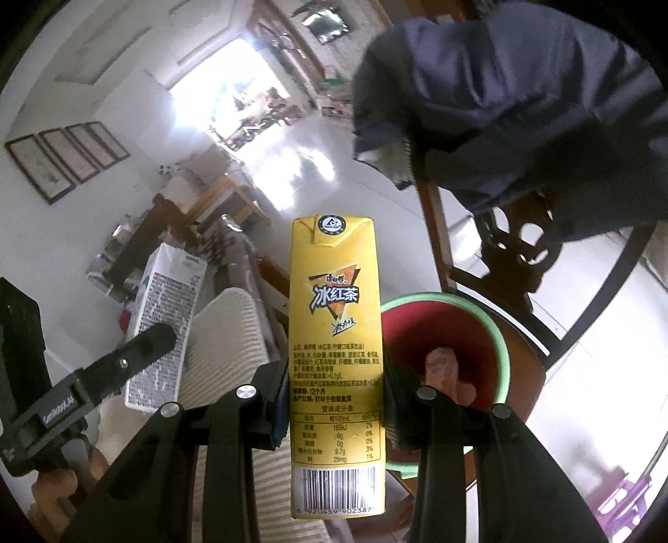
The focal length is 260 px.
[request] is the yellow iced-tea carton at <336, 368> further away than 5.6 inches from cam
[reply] nope
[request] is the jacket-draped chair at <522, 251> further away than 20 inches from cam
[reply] nope
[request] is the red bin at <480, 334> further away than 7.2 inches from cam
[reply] yep
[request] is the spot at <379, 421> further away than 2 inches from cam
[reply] yep
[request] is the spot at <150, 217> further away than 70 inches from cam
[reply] nope
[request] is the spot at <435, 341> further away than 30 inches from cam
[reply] nope
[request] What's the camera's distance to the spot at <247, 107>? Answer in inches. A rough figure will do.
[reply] 162 inches
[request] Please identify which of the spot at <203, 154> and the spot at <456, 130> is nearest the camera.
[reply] the spot at <456, 130>
